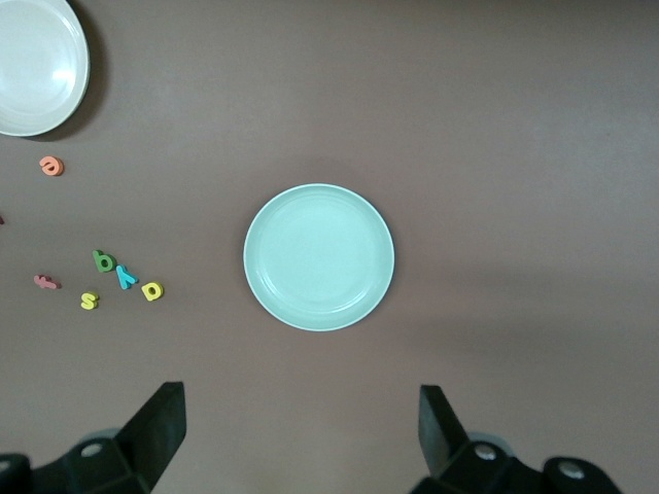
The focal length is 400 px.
1. What's the distance from the claw tips to the blue plate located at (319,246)? Give it in metres. Tell me briefly.
Close to 0.385 m.
